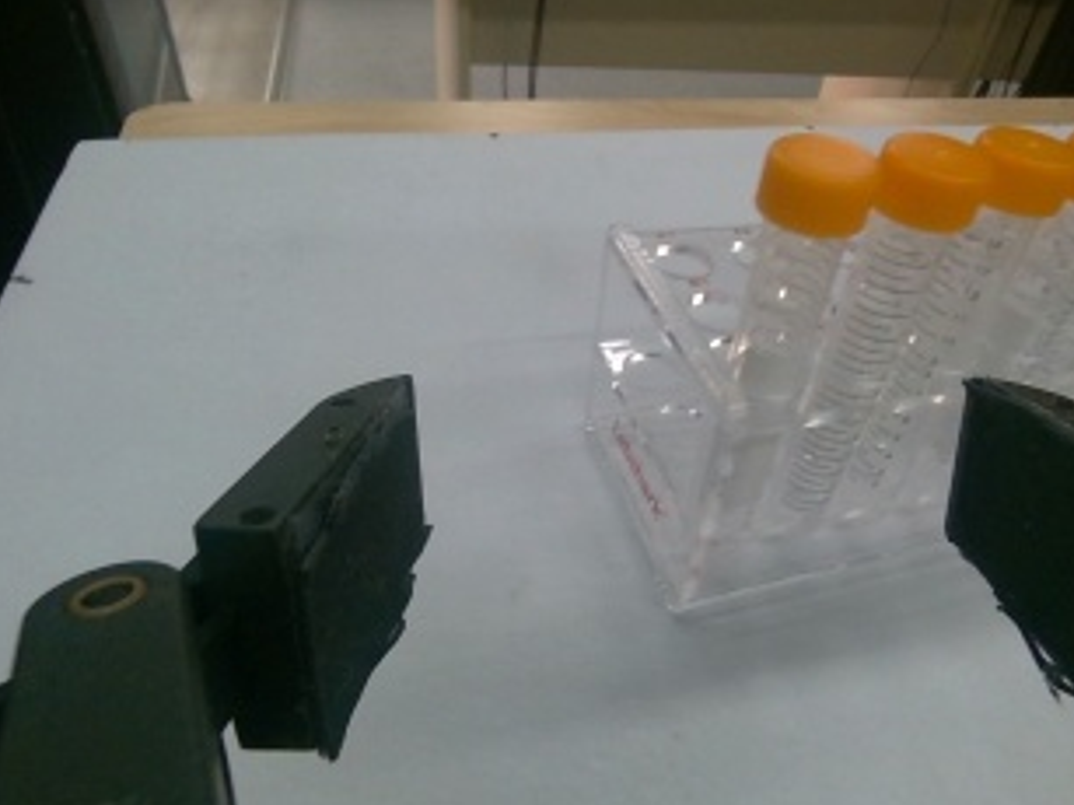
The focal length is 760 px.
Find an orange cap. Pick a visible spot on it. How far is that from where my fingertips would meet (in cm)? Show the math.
Where the fingertips would meet: at (675, 426), depth ≈ 11.2 cm
Orange cap: at (816, 187), depth ≈ 13.2 cm
Ahead = object depth − fingertip depth = 13.2 − 11.2 = 2.0 cm
Right of the fingertips ≈ 2.6 cm
Down from the fingertips ≈ -4.1 cm
Total distance = √(ahead² + right² + down²) = √(2.0² + 2.6² + (-4.1)²) = 5.3 cm
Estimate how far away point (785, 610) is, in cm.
20.8
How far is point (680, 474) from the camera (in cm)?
19.2
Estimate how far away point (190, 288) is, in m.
0.29
